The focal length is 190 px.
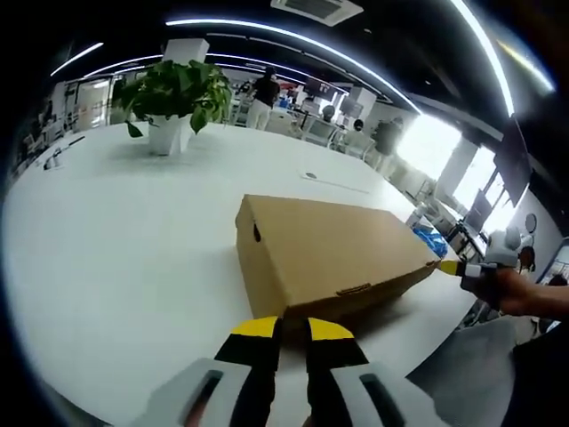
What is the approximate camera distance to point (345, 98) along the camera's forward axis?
9.052 ft

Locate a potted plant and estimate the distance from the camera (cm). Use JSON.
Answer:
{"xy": [173, 94], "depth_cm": 28.4}

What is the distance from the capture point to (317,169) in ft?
2.280

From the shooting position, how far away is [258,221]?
6.80 inches

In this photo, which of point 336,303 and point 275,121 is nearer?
point 336,303

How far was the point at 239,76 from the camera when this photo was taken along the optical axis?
4.101 meters

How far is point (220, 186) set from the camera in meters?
0.391

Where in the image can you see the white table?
(115, 239)

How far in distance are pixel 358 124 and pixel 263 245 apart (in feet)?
11.278

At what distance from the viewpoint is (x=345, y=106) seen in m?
2.861

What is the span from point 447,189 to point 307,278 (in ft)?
15.786

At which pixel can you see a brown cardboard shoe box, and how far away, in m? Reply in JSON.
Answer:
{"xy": [329, 253], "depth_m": 0.160}

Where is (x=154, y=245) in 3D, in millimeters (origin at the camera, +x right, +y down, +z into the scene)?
(-203, 21, 219)

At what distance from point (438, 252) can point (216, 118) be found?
0.822 metres

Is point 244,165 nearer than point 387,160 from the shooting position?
Yes

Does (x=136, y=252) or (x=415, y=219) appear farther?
(x=415, y=219)

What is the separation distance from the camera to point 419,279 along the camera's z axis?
23.5 centimetres

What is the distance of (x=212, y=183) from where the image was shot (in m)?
0.389

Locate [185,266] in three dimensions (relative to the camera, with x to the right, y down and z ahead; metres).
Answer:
(-0.145, 0.046, 0.219)

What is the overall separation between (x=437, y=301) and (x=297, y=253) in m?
0.421
